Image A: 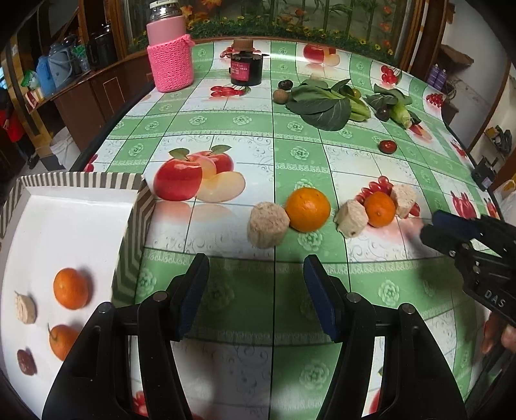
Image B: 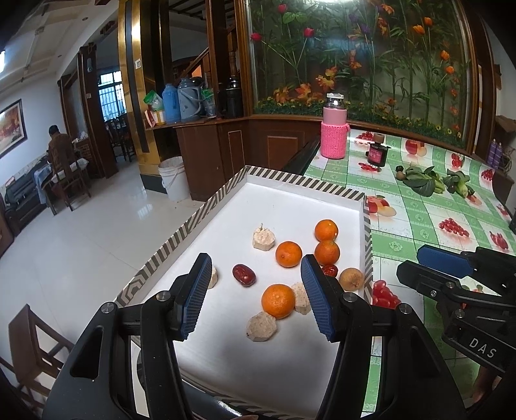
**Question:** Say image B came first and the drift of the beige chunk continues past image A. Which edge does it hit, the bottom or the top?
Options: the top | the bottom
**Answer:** the top

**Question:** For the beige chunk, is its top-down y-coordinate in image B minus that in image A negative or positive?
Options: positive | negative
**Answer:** positive

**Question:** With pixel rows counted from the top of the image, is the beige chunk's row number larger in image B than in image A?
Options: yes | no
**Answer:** yes

